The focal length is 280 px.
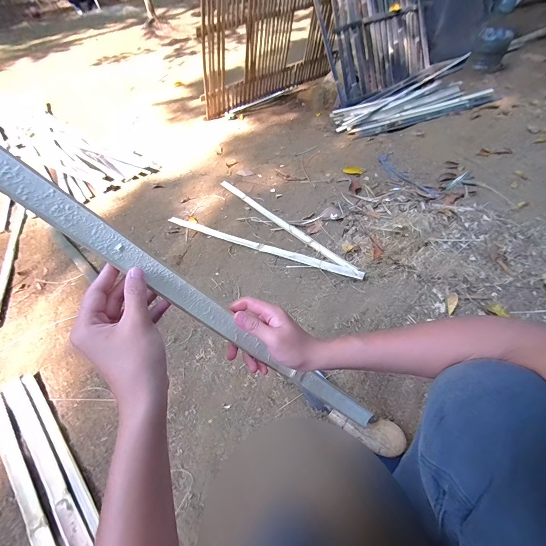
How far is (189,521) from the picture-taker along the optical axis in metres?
0.579

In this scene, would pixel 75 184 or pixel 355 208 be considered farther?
pixel 75 184

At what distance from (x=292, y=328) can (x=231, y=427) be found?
0.470 m

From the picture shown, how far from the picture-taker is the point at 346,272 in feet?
3.136

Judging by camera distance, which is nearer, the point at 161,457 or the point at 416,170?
the point at 161,457

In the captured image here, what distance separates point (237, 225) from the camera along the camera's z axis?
4.058ft

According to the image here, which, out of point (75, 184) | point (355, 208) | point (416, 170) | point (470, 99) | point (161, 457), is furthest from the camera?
point (470, 99)

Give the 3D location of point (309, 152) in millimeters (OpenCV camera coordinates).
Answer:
(226, -751, 1718)

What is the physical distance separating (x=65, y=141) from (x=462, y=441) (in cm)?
287.4

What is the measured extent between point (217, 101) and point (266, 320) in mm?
2440

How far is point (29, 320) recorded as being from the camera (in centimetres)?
96.5

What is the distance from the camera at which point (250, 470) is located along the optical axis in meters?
0.636

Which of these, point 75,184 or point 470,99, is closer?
point 75,184

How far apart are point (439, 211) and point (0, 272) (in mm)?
1841

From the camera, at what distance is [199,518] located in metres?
0.584

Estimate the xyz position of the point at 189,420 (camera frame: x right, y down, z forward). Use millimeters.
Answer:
(-214, 379, 710)

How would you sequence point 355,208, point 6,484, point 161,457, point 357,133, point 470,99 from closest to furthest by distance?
point 161,457
point 6,484
point 355,208
point 357,133
point 470,99

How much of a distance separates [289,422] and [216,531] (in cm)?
25.6

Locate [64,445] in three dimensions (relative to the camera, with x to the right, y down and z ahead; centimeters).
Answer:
(-52.4, 43.4, 69.3)

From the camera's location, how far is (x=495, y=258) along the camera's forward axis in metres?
1.002

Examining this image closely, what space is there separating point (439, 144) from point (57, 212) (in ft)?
6.306

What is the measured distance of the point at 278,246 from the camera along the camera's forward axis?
1.122 metres

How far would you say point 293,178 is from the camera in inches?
58.73
